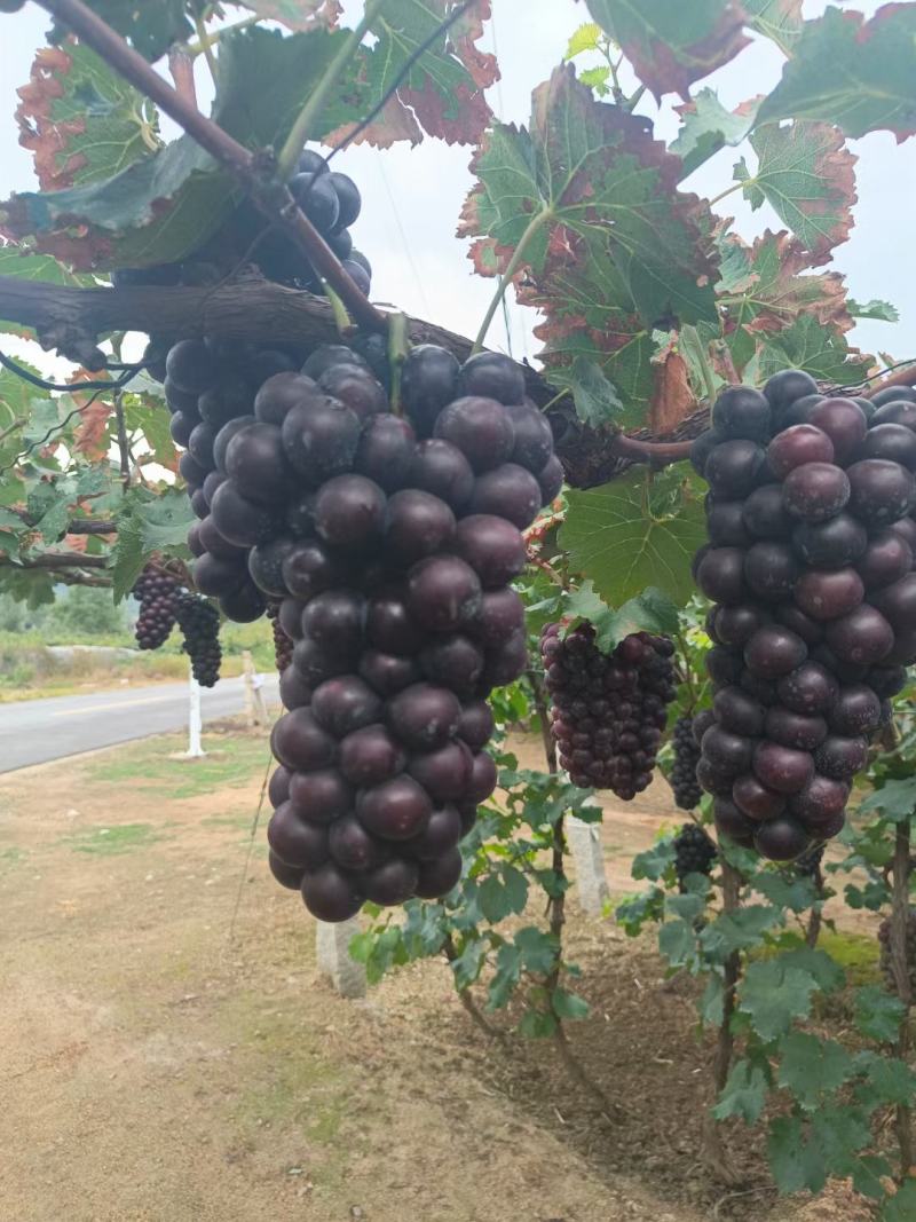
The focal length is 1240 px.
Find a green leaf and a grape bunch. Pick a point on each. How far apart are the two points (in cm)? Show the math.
Green leaf: pixel (83, 119), depth ≈ 55.7 cm
Grape bunch: pixel (371, 590), depth ≈ 49.0 cm
Offset across the image ≈ 25.2 cm
Depth offset = 55.7 - 49.0 = 6.7 cm
Distance = sqrt(offset across the image^2 + depth offset^2) = sqrt(25.2^2 + 6.7^2) = 26.1 cm
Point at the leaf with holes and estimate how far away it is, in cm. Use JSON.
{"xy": [589, 217], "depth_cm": 57.7}
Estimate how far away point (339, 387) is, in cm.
48.7
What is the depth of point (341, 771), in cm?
47.8
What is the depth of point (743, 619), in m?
0.56
